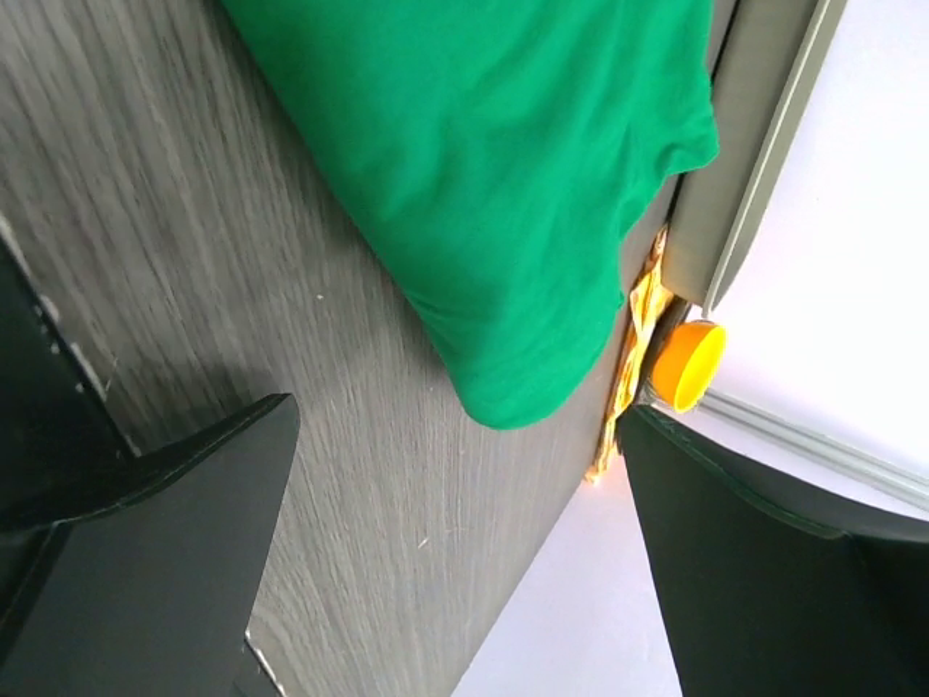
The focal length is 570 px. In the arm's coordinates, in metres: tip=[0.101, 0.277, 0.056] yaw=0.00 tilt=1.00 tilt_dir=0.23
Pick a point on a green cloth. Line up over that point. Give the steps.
Green cloth: at (495, 138)
Where the gripper would land: (329, 354)
Gap right in the picture ≈ 0.035 m
Gap up in the picture ≈ 0.060 m
Picture right, in the arm's axes = (cos(yaw), sin(yaw)) = (cos(0.00), sin(0.00)) = (1.000, 0.000)
Picture up, in the arm's axes = (-sin(yaw), cos(yaw)) = (0.000, 1.000)
Move = gap right × picture right + gap up × picture up = 0.035 × (1.000, 0.000) + 0.060 × (0.000, 1.000) = (0.035, 0.060) m
Goal = tip + move = (0.101, 0.277) + (0.035, 0.060) = (0.136, 0.337) m
Distance to move = √(0.035² + 0.060²) = 0.069 m
Lined up before the move (within 0.02 m)? 0.069 ≥ 0.02, so no
